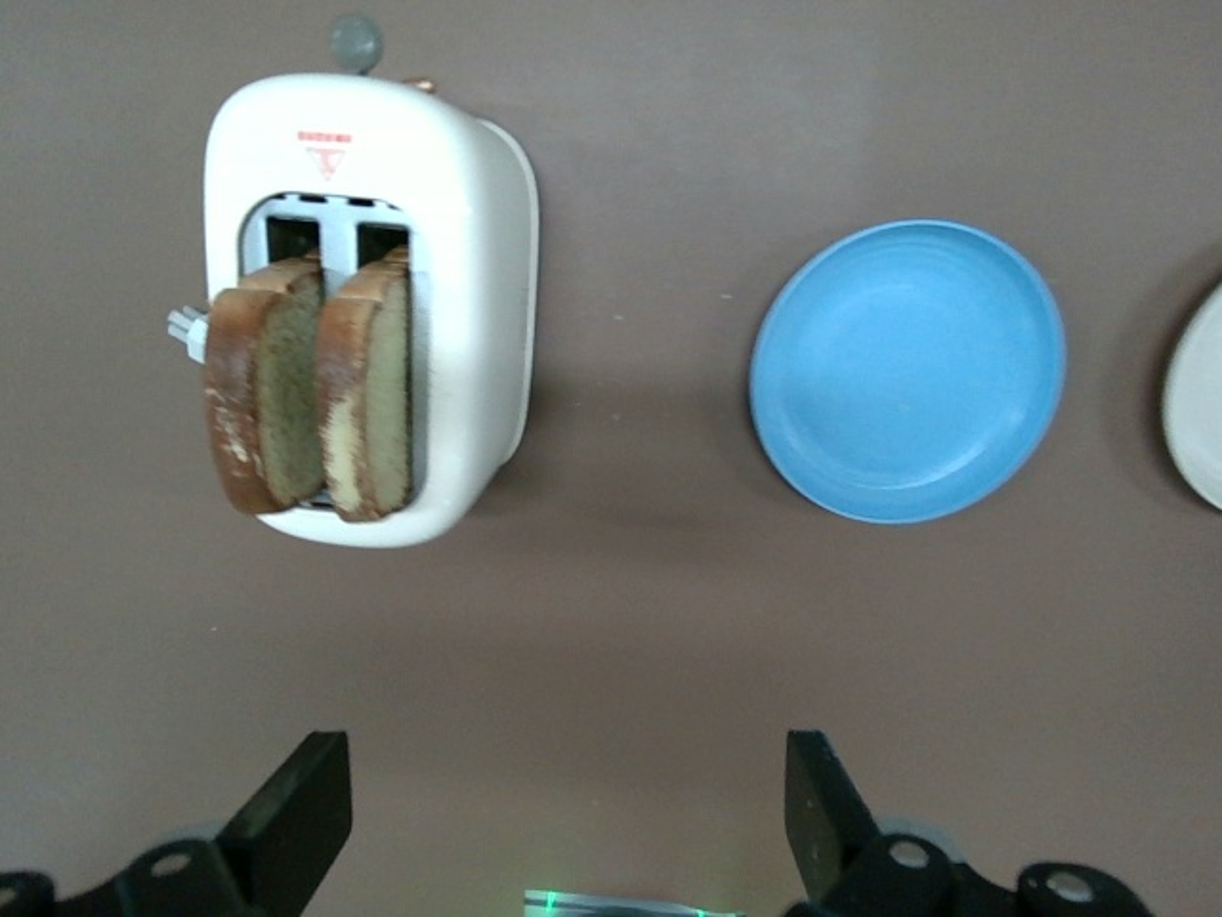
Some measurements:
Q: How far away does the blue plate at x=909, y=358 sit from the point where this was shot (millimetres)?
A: 491
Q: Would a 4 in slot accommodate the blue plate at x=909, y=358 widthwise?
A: no
